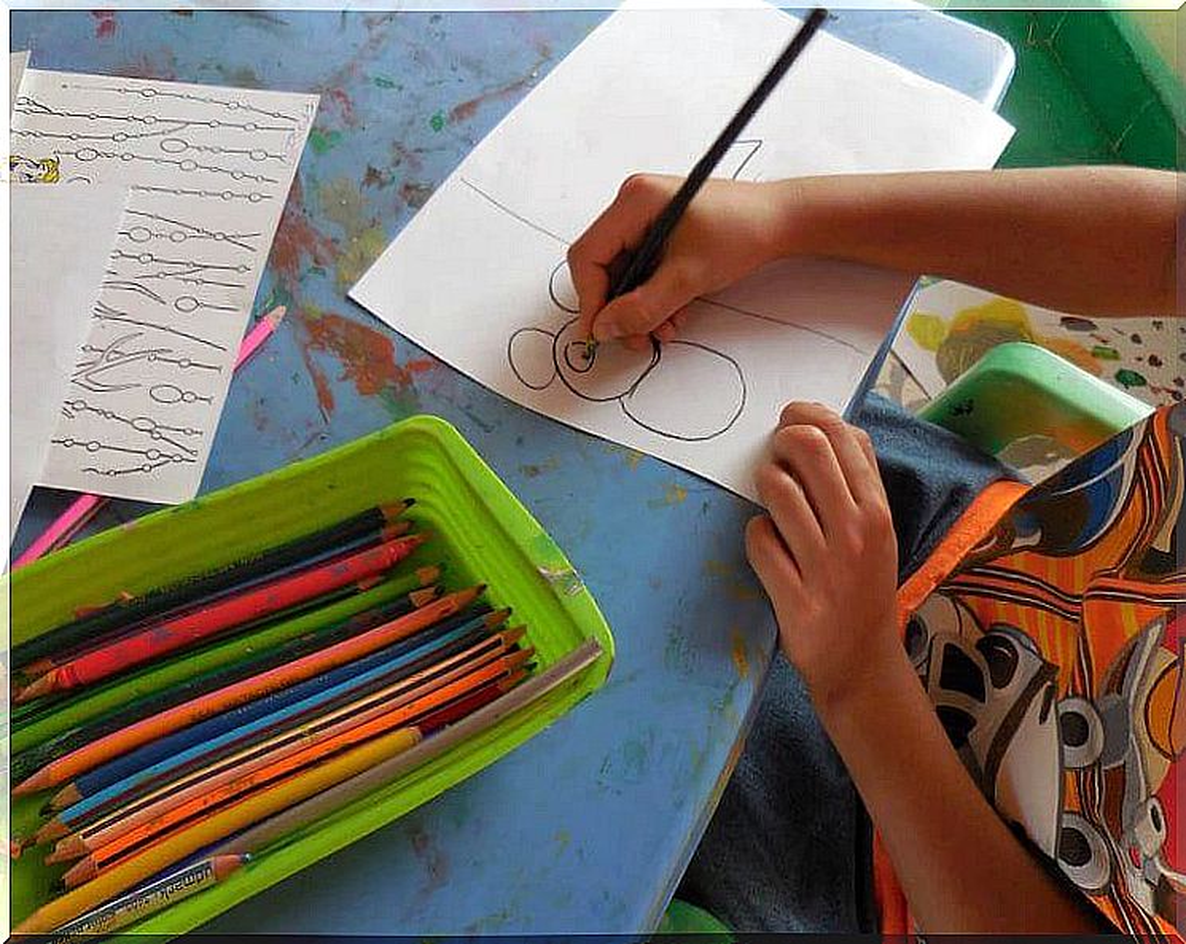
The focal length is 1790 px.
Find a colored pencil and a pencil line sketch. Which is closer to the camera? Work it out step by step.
Colored pencil: pixel (214, 833), depth ≈ 60.5 cm
Pencil line sketch: pixel (159, 261), depth ≈ 76.4 cm
Compare the depths: 60.5 < 76.4
Closer: colored pencil
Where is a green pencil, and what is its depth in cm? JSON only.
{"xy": [188, 672], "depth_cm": 64.8}
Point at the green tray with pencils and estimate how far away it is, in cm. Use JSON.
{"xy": [285, 516], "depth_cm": 66.4}
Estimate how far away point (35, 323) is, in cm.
74.4
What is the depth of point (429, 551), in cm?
68.6
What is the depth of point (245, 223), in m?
0.779
